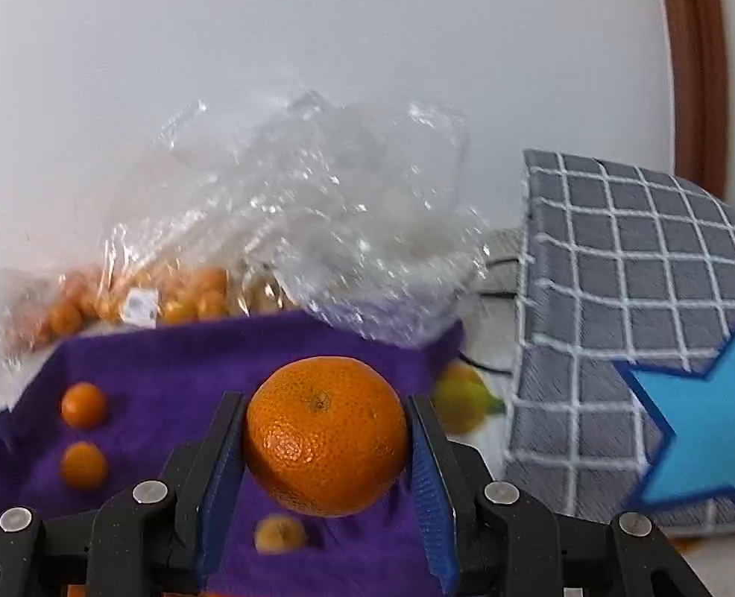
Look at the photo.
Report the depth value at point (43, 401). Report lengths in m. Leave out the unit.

0.322

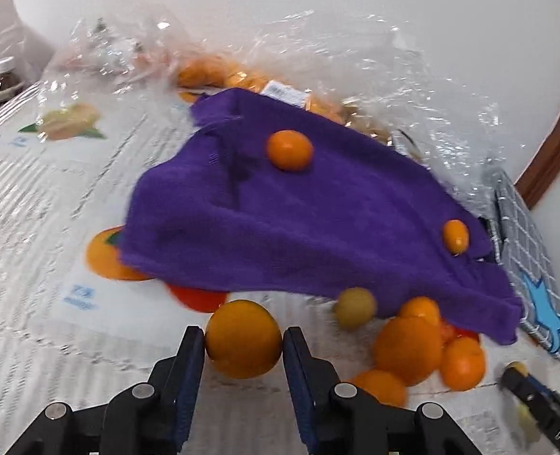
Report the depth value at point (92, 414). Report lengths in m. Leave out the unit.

0.059

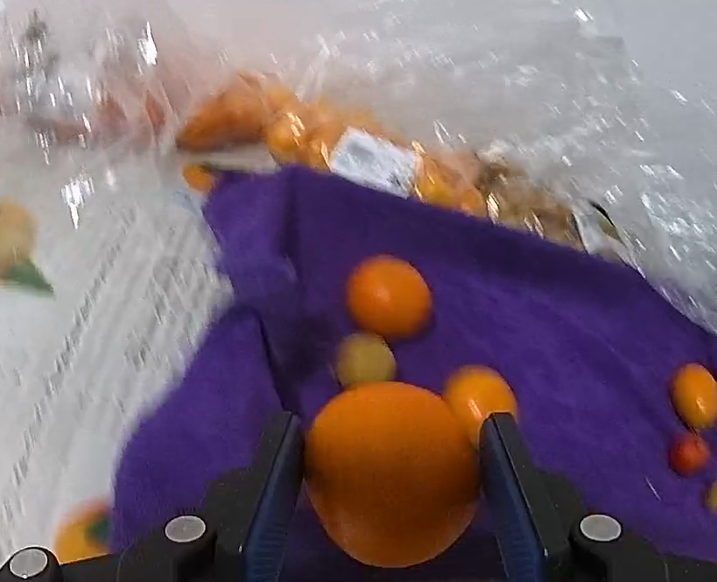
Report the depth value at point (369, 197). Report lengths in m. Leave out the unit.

0.307

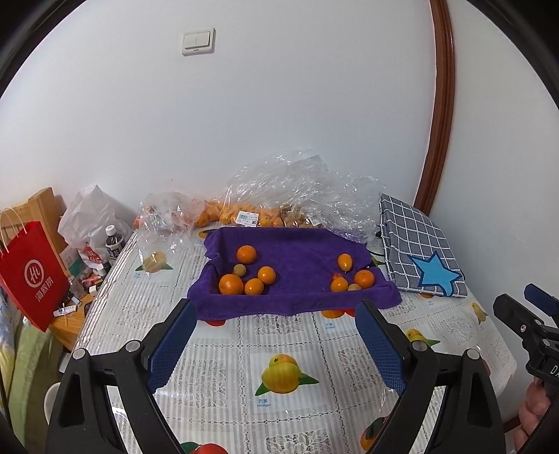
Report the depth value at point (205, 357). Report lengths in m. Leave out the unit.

0.267

